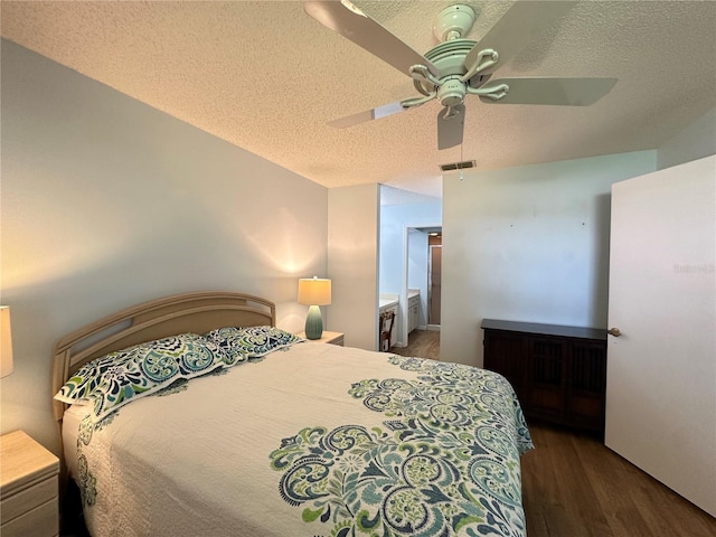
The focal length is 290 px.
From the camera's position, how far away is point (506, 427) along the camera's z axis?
4.12ft

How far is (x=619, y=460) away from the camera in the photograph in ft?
7.16

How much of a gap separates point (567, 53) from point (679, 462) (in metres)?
2.47

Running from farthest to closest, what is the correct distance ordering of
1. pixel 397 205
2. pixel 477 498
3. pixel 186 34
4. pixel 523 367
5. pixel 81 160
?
pixel 397 205 → pixel 523 367 → pixel 81 160 → pixel 186 34 → pixel 477 498

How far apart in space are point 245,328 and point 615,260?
2.98m

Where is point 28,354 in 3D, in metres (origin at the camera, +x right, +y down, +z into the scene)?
(-1.62, 0.42, 1.45)

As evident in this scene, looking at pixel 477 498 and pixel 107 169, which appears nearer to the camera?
pixel 477 498

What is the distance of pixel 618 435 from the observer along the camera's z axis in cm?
223

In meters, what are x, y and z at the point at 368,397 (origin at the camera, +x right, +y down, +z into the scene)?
(0.05, 0.64, 1.46)

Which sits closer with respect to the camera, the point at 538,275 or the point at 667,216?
the point at 667,216

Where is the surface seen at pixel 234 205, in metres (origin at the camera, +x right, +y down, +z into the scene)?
(-1.07, -0.54, 2.53)

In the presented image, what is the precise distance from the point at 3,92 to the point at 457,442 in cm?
253

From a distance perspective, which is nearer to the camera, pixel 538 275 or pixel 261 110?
pixel 261 110

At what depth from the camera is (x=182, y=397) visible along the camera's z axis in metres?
1.44

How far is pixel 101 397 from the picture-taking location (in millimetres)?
1352

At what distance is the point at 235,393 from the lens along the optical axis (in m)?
1.50

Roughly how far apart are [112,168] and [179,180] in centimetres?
41

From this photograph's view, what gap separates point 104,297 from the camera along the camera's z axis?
173 cm

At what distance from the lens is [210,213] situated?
234 centimetres

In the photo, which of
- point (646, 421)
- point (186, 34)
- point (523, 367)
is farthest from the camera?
point (523, 367)

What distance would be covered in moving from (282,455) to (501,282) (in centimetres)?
276

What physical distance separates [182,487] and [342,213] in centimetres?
315

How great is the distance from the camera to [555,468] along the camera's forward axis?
2.10 m
